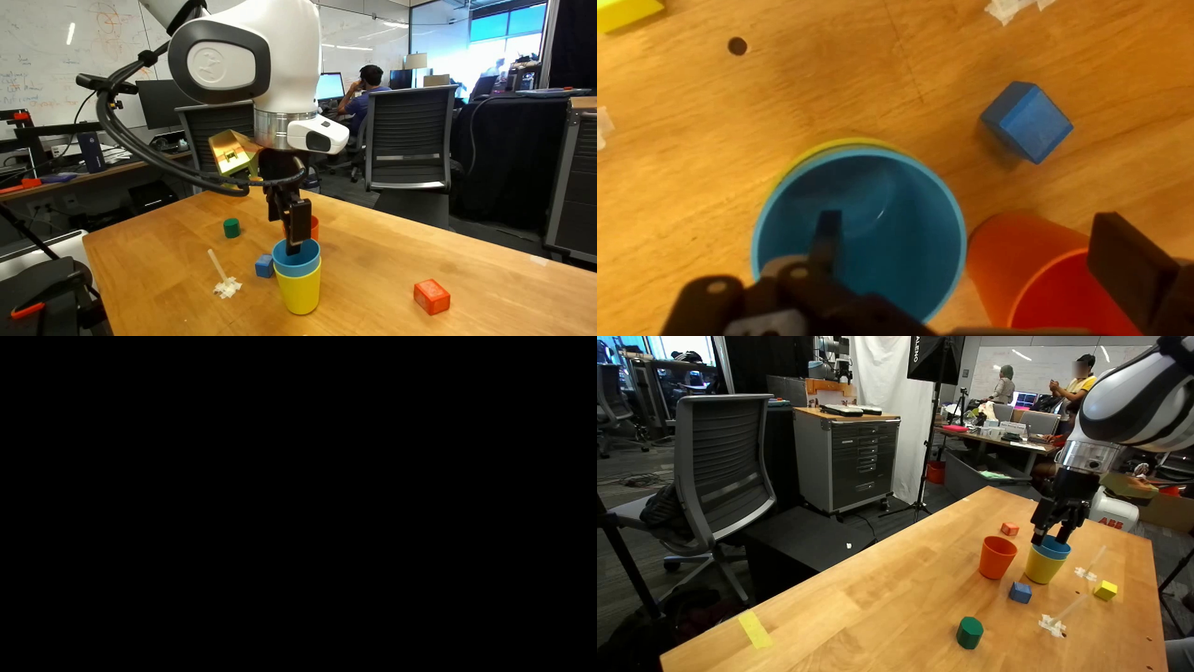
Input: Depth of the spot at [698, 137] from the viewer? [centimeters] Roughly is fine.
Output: 24 cm
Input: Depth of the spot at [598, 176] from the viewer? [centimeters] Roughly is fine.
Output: 24 cm
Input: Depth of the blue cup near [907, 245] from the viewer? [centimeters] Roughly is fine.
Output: 22 cm
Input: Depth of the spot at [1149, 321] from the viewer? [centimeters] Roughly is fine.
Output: 13 cm
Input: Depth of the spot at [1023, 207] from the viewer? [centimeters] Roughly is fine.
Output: 29 cm
